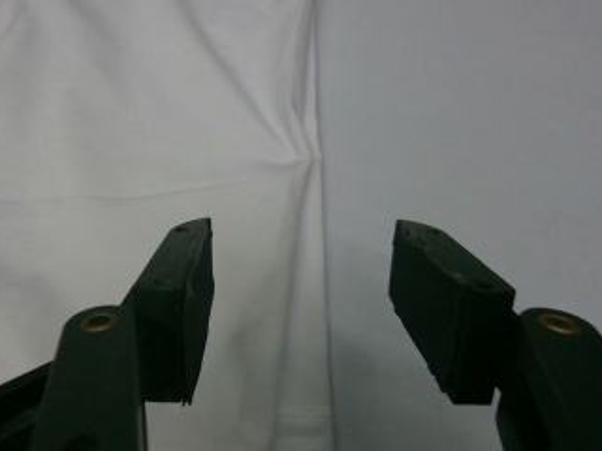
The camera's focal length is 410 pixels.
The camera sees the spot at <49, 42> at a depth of 207 mm.
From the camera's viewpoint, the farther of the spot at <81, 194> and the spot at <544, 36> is the spot at <544, 36>.
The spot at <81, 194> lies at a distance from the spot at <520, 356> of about 148 mm.
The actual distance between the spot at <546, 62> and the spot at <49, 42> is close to 255 mm.
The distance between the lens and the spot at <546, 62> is 210 mm.
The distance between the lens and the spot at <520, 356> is 66 mm.
